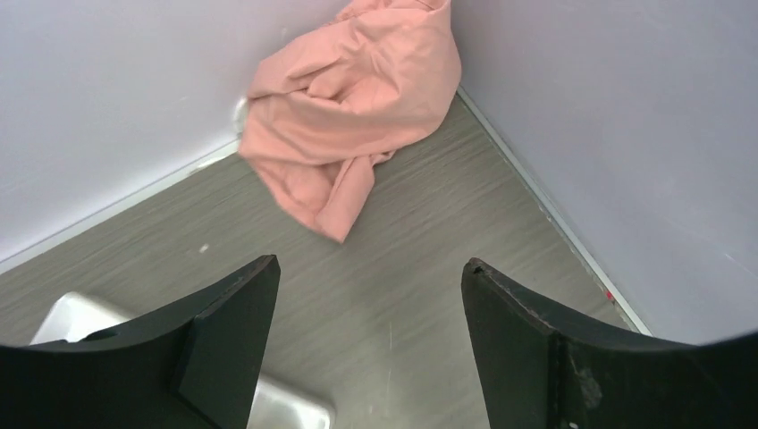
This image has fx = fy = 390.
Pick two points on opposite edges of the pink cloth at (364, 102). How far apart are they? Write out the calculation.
Physical size ≈ 18.0 cm
Opposite edges: (291, 42), (412, 142)
Size in pixels = √((412 − 291)² + (142 − 42)²) = 157 px
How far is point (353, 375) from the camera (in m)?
0.435
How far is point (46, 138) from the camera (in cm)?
40.6
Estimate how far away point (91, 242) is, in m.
0.511
